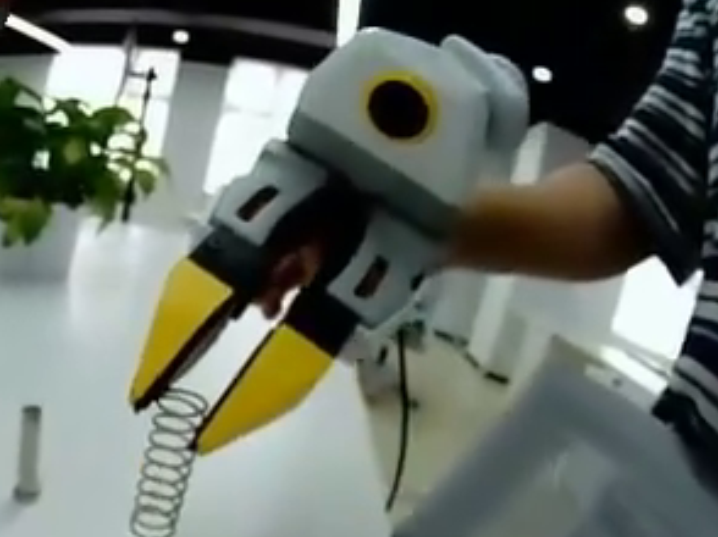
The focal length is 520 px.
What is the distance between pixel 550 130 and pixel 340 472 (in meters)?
4.802

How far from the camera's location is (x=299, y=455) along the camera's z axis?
0.397m

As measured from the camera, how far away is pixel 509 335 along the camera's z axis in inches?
179.93

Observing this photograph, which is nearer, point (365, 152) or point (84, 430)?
point (365, 152)

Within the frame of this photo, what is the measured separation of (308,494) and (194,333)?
0.240 metres

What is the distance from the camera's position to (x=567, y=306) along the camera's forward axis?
424.1 cm

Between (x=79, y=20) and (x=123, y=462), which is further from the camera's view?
(x=79, y=20)

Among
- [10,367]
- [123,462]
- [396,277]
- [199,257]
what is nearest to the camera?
[199,257]

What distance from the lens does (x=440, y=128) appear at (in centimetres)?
18.7

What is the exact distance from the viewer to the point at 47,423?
1.017 feet

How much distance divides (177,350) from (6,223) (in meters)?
0.680

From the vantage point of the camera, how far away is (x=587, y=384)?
30.6 centimetres

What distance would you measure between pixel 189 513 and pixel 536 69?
4.674 metres

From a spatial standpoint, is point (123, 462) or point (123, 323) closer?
point (123, 462)

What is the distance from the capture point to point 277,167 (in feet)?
0.681

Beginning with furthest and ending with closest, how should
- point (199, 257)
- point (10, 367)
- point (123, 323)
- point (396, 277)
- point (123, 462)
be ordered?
point (123, 323), point (10, 367), point (123, 462), point (396, 277), point (199, 257)

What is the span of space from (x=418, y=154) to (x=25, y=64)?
236.27 inches

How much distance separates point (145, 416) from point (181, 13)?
16.298ft

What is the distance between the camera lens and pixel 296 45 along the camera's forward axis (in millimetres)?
4832

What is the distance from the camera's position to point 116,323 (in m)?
0.596

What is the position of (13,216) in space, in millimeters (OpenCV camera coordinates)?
(-488, -102, 636)

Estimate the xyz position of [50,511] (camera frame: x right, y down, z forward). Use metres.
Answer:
(-0.166, 0.131, 0.222)

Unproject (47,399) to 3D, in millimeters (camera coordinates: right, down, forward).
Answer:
(-245, 98, 347)
